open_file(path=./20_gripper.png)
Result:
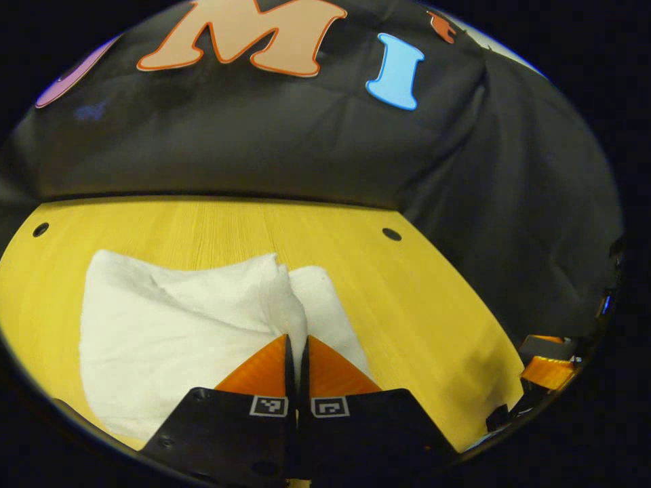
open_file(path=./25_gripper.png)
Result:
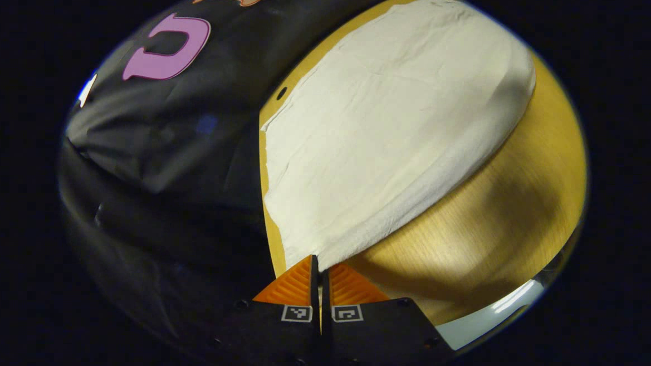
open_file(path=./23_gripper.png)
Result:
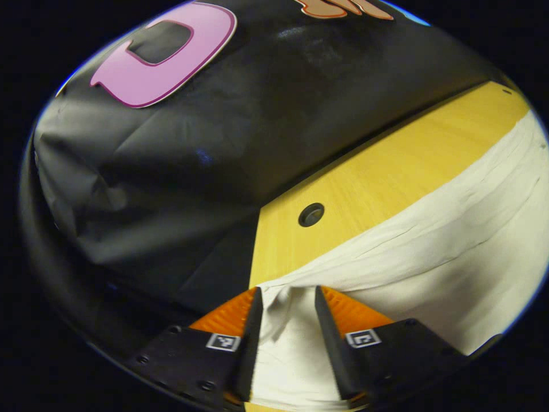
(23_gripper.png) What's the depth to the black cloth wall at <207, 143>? 31.6cm
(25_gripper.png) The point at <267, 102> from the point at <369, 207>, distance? 60.6cm
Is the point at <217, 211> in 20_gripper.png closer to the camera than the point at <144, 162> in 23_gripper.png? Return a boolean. false
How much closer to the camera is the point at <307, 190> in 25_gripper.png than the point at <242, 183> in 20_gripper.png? 20.0cm
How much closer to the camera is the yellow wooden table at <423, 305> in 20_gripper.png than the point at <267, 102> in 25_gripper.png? 21.9cm
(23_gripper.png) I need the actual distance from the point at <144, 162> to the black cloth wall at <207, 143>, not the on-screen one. 14.7cm
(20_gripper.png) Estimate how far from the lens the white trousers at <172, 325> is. 16.5cm
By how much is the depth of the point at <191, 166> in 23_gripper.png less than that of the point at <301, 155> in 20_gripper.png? 7.8cm
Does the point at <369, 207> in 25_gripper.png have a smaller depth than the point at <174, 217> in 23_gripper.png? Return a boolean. true
